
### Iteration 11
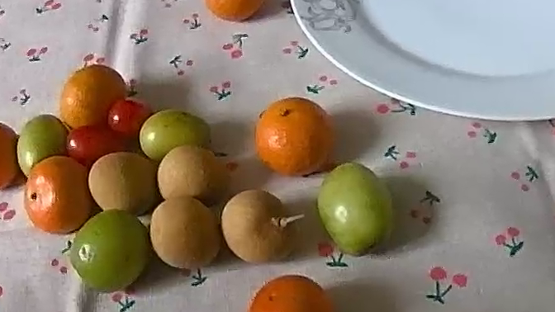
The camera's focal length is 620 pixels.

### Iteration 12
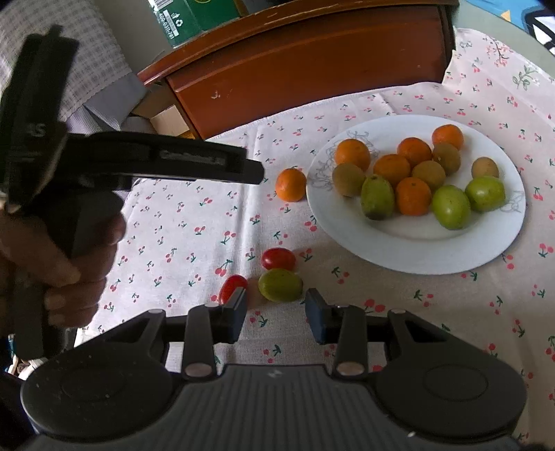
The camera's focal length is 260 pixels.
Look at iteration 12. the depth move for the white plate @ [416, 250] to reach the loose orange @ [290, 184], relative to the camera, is farther
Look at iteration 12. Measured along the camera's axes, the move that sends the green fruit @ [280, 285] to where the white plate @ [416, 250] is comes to 91 millimeters right, 22 millimeters up and 13 millimeters back.
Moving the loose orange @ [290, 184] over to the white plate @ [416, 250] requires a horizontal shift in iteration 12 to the right.
